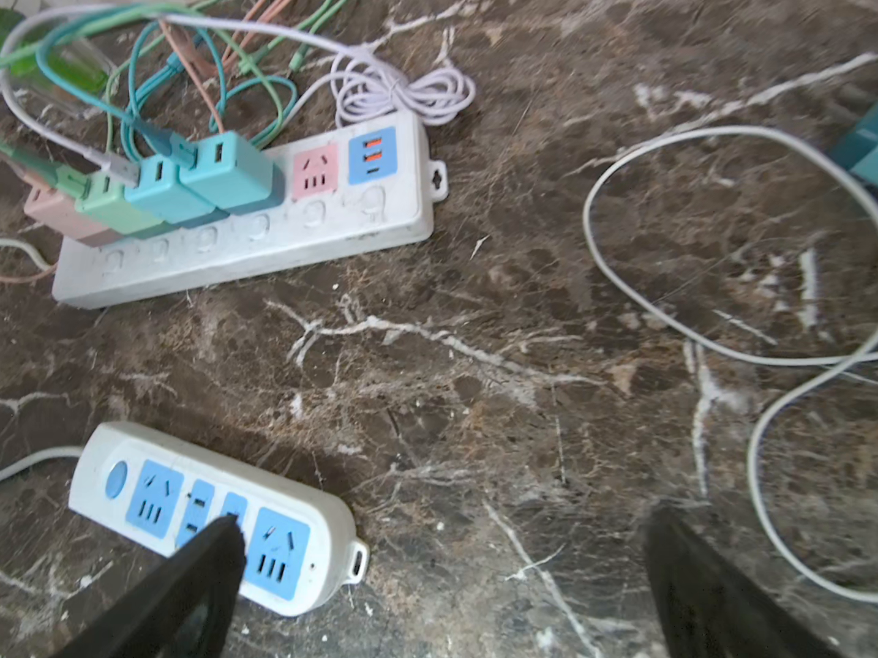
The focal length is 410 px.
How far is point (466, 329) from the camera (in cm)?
24.9
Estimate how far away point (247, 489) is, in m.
0.228
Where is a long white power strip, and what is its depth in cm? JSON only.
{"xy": [356, 207], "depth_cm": 25.8}
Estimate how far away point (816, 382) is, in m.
0.193
